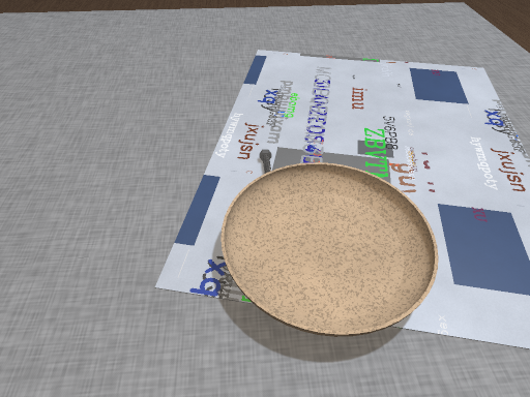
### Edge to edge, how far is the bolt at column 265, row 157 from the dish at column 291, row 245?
1.0 cm

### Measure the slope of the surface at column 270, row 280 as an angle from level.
0°

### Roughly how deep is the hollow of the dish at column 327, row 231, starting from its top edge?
1.4 cm

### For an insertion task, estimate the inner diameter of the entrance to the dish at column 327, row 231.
11.1 cm

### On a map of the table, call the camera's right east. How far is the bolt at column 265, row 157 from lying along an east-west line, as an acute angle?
85°

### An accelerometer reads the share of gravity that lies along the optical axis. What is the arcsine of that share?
46°

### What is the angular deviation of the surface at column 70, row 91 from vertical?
90°

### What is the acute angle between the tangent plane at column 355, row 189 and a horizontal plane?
36°

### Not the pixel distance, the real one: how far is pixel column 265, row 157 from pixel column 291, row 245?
7.7 cm

